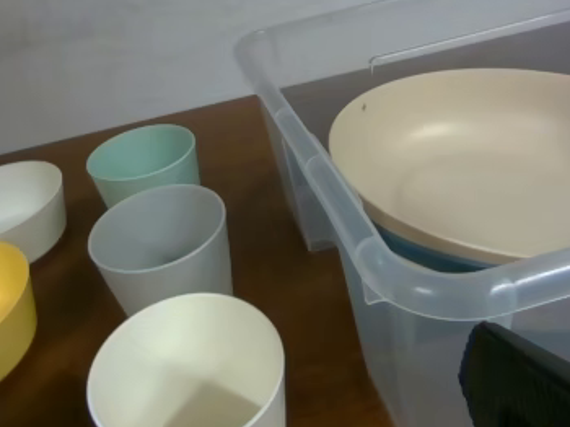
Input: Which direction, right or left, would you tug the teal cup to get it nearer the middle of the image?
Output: Right.
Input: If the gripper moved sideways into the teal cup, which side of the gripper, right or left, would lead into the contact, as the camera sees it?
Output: Left.
